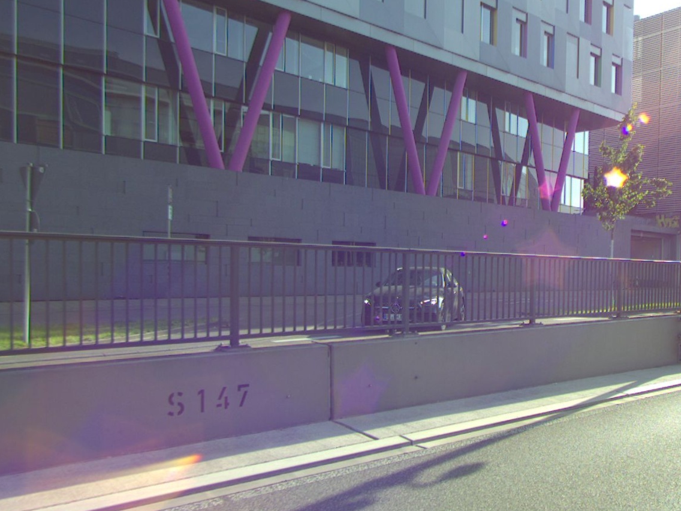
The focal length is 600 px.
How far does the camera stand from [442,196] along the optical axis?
30926 mm

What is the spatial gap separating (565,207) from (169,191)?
29.8 m

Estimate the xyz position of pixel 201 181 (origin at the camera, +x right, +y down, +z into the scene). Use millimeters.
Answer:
(-5233, -2725, 23803)

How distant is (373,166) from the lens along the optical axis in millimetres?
30519

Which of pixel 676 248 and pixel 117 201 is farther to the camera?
pixel 676 248

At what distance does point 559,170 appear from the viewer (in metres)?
37.3

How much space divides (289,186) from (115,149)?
21.9 feet

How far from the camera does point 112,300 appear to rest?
21.2 m

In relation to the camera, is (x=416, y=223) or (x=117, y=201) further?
(x=416, y=223)

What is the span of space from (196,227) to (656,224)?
37.4 m

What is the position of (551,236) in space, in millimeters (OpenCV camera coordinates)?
(13255, -1174, 36153)

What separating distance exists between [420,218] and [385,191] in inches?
99.4

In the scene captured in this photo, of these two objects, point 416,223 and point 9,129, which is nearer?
point 9,129

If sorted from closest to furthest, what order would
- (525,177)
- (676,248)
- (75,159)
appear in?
(75,159)
(525,177)
(676,248)

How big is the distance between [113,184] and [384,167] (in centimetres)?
1355

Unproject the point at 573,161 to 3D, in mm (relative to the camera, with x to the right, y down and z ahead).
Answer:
(16611, -6447, 40954)

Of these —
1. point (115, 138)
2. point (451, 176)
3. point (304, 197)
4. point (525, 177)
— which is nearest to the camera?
point (115, 138)

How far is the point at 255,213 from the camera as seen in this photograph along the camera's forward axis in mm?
25032

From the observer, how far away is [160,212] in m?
22.9

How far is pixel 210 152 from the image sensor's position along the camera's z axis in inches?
952

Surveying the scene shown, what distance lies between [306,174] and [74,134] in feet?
31.5

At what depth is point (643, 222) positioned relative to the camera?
4410 centimetres

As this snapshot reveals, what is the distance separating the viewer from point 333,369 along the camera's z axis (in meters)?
6.27
